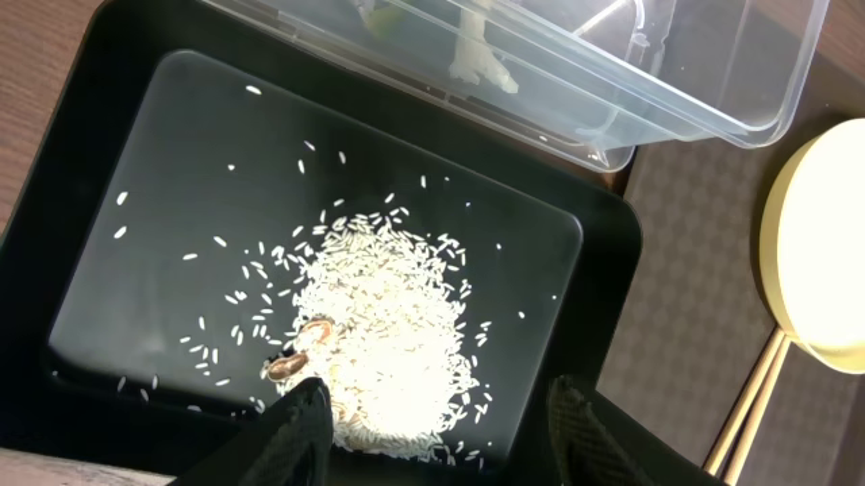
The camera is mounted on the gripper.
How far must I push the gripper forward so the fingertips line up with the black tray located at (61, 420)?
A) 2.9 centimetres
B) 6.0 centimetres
B
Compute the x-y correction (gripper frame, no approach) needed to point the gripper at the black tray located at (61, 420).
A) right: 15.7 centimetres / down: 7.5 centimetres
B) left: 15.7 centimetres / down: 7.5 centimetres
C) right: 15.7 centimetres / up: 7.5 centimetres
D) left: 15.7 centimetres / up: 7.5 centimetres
B
